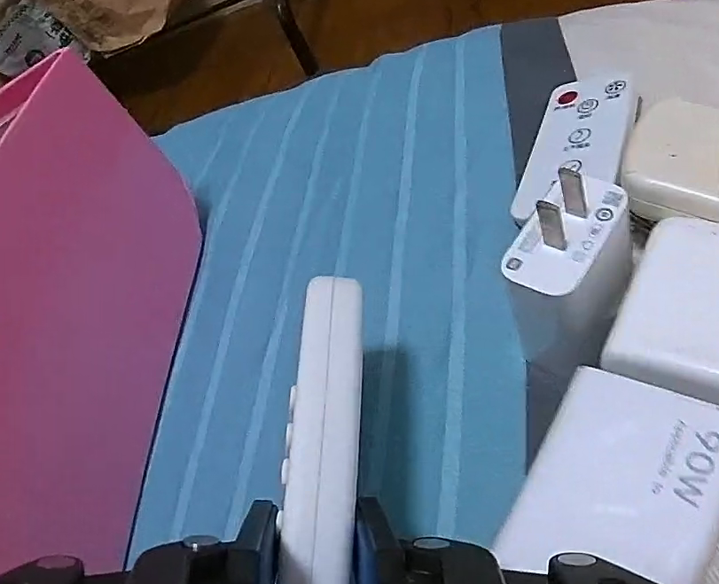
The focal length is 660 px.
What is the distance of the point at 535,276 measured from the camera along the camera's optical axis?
168 millimetres

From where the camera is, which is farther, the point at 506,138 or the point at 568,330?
the point at 506,138

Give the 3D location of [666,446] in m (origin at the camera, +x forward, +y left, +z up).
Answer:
(0.141, -0.073, -0.034)

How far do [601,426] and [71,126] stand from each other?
0.21 meters

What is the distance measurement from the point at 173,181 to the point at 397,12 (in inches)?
46.01

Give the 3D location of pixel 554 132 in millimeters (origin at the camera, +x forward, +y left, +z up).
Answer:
(247, -76, 63)

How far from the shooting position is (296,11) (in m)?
1.49

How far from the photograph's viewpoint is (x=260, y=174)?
328 mm

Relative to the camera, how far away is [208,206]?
1.073 ft

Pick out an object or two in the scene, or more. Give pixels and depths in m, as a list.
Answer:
- red button (567, 98): 0.257 m
- white remote (324, 419): 0.136 m
- white plug (573, 255): 0.169 m

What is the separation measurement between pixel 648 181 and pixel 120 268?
187 millimetres

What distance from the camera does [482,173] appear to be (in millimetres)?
258

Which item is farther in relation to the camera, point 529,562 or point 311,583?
point 529,562

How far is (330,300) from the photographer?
0.16 meters

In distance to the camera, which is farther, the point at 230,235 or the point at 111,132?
the point at 230,235

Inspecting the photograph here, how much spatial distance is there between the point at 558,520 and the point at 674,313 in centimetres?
6.1

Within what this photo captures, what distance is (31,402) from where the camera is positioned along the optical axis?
186 millimetres

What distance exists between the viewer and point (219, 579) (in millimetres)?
92
